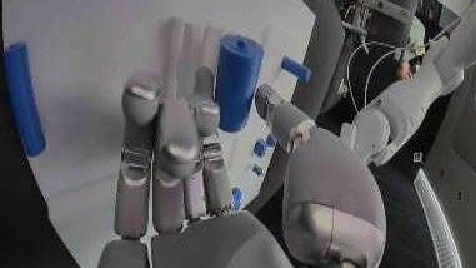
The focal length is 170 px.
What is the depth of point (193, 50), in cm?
13.3
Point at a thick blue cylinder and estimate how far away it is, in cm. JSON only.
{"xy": [240, 59], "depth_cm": 11.2}
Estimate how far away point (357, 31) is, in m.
0.919
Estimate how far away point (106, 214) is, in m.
0.121
